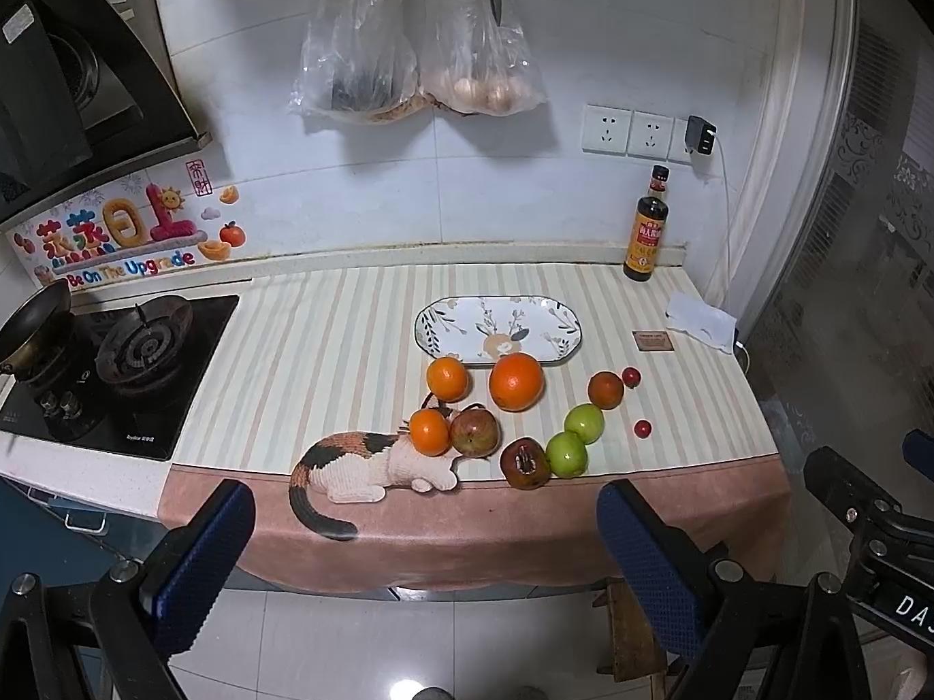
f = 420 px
From the deeper orange fruit at (517, 381) to the green apple at (566, 452) it is 12 centimeters.
Edge to edge, the brownish fruit at (524, 464) spans 6 centimeters.
The camera sees the deeper orange fruit at (517, 381) at a depth of 57 centimeters.
The breadth of the deeper orange fruit at (517, 381) is about 8 centimeters.
